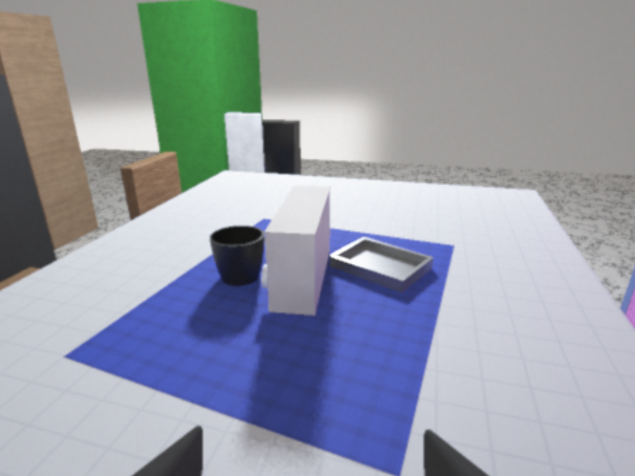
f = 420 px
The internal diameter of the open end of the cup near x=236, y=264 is 53 mm.
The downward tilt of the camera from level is 23 deg.
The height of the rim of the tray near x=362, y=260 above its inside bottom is 10 mm.
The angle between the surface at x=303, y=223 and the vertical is 90 deg.
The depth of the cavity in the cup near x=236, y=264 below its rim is 47 mm.
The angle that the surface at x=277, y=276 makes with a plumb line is 0 deg.
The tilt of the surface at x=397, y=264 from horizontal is 1 deg.
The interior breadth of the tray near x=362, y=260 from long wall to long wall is 62 mm.
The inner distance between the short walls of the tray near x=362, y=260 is 85 mm.
